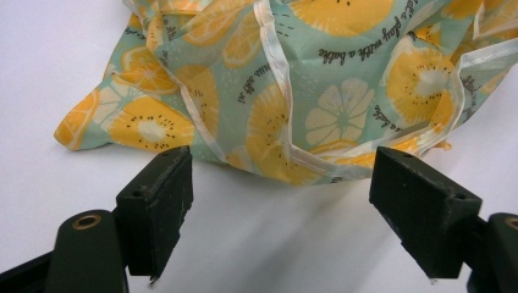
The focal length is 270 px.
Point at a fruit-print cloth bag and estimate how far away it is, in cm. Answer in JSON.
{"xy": [282, 84], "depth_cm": 10.8}
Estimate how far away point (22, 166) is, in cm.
16.4
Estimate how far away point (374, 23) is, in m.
0.115
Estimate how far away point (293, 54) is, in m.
0.113
